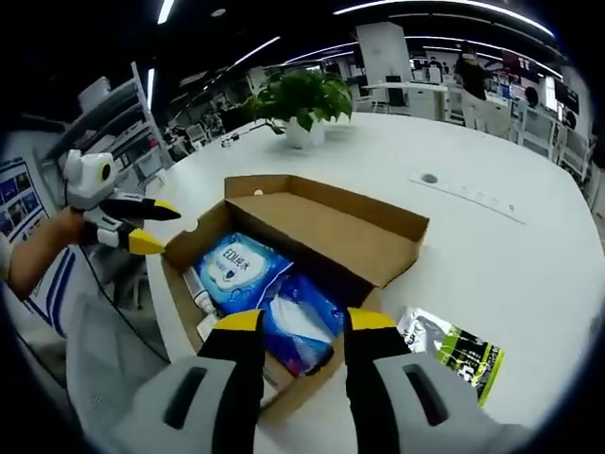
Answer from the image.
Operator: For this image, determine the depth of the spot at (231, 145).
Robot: About 106.4 centimetres
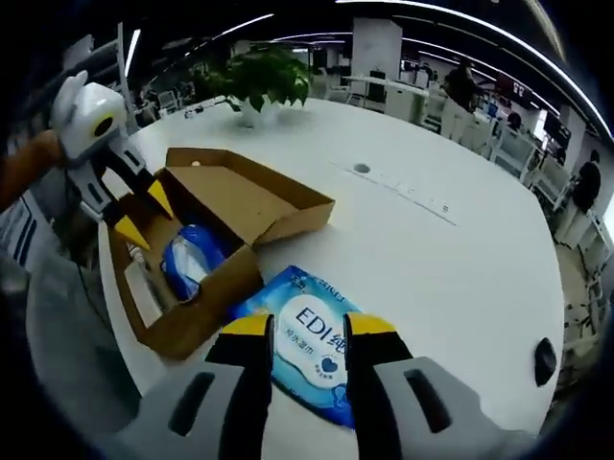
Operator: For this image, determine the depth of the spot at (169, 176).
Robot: About 31.3 centimetres
